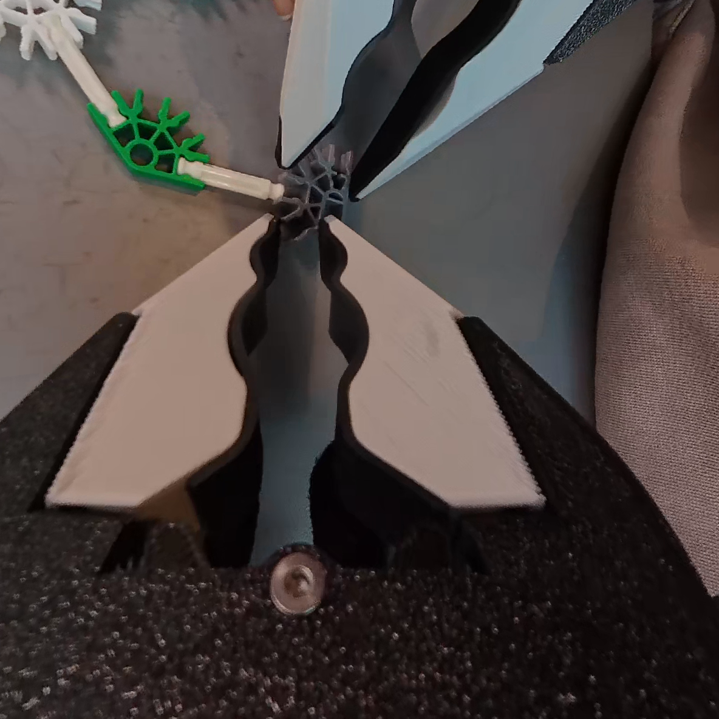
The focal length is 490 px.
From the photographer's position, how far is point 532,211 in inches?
7.82

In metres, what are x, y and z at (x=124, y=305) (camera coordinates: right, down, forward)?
(-0.067, -0.016, 0.132)

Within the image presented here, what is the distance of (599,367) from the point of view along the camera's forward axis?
0.653 ft

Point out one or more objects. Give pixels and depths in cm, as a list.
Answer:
- short white rod [235, 181]: 13.8 cm
- small grey connector [317, 192]: 14.8 cm

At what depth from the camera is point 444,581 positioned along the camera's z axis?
59 millimetres

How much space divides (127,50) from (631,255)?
0.608 feet

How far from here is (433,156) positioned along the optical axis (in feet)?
0.580

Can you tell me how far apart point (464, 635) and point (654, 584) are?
1.00 inches

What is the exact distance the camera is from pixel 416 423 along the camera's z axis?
0.079 meters

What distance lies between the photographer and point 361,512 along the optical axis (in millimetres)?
82

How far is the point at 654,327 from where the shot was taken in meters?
0.179

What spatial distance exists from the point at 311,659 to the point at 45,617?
0.027 m

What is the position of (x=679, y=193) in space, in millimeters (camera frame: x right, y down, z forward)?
(118, -64, 188)

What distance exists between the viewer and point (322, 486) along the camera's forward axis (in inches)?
6.34
